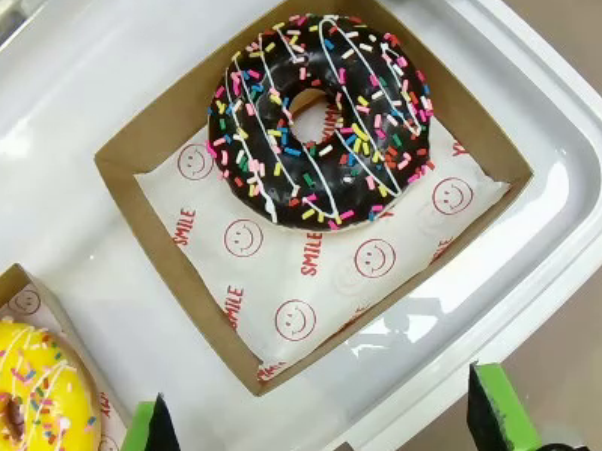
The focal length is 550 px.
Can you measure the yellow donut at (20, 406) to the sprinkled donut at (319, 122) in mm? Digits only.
191
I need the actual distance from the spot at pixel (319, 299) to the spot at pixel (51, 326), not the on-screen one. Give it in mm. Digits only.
136
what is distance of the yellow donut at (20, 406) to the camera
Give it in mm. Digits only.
225
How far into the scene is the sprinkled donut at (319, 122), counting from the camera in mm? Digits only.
227
